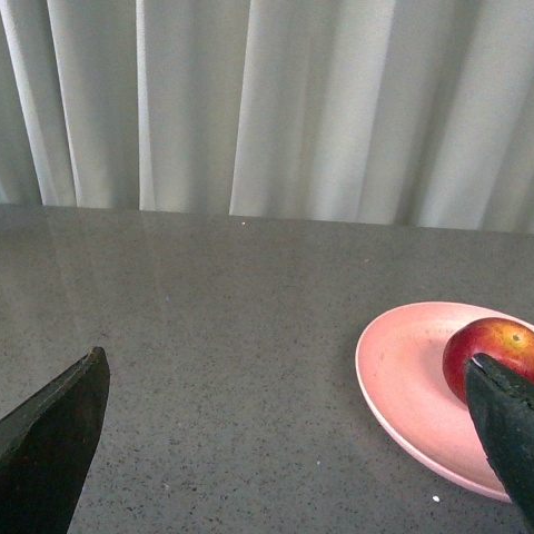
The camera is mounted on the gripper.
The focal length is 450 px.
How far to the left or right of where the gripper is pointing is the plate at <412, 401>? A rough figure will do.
15 centimeters right, more or less.
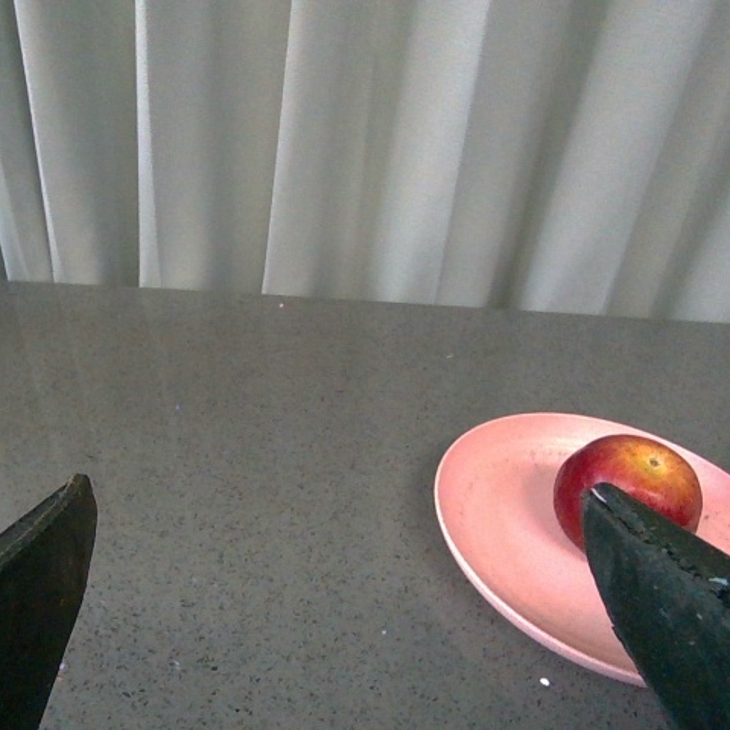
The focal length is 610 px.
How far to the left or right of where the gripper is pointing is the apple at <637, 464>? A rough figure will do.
21 centimeters right, more or less.
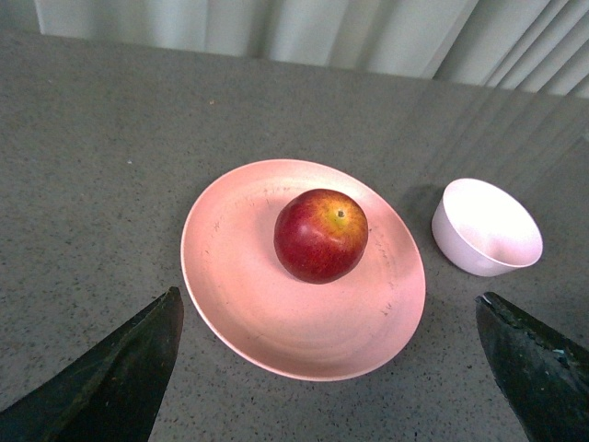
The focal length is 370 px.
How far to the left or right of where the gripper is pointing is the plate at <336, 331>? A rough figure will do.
3 centimeters right, more or less.
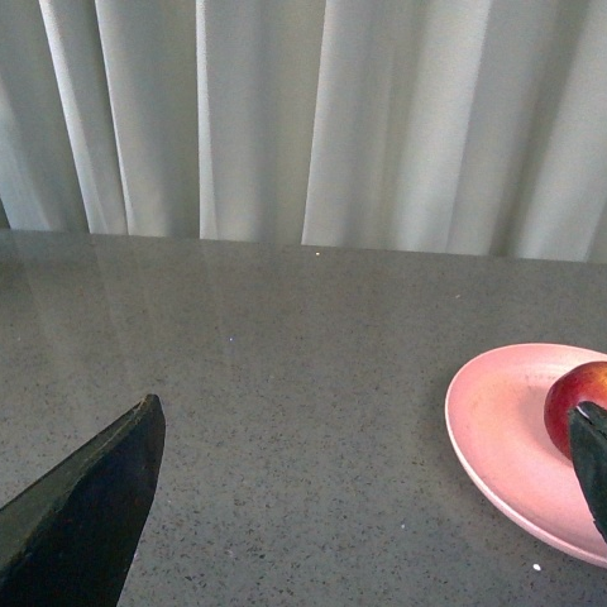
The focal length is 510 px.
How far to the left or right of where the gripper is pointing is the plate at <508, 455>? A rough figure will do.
15 centimeters right, more or less.
